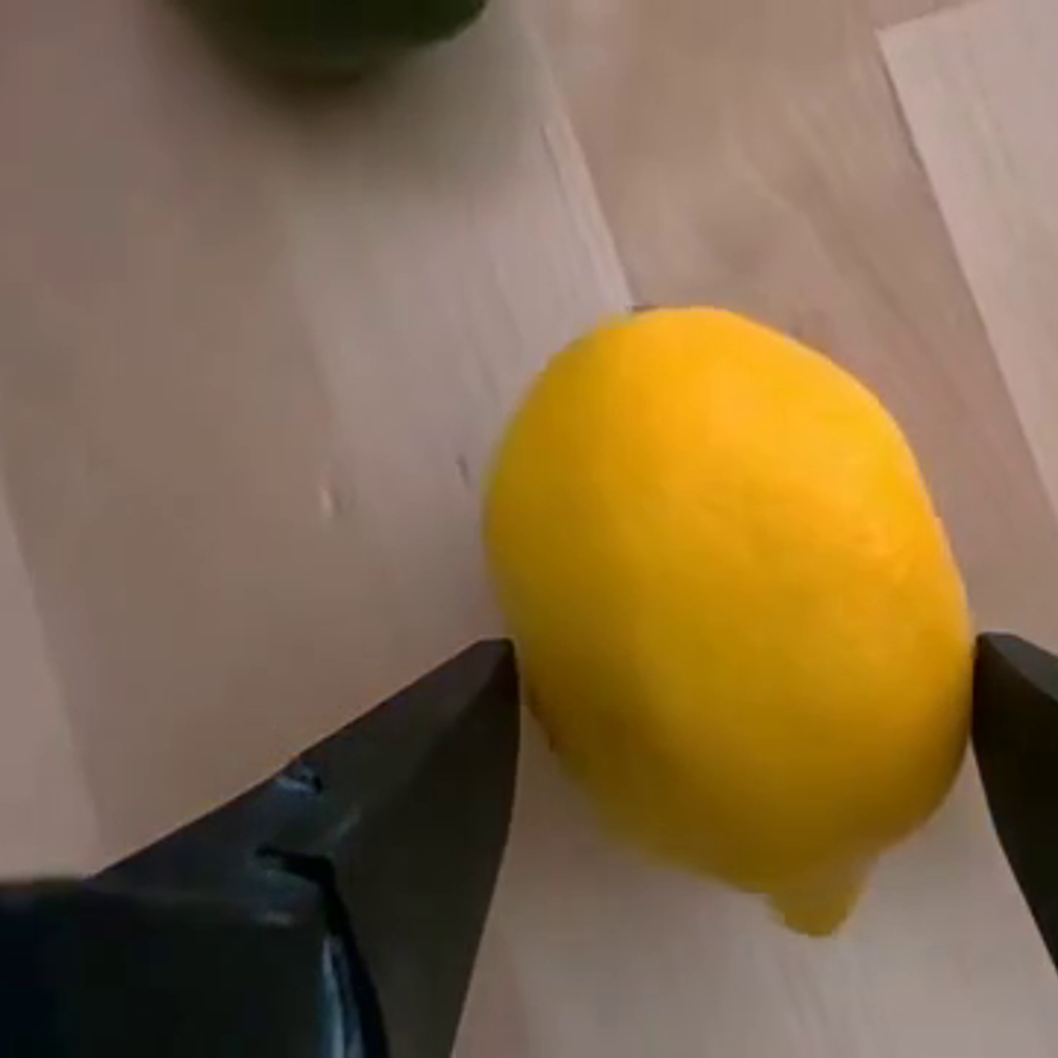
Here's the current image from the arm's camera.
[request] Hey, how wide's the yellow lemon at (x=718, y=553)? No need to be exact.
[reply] 2 in
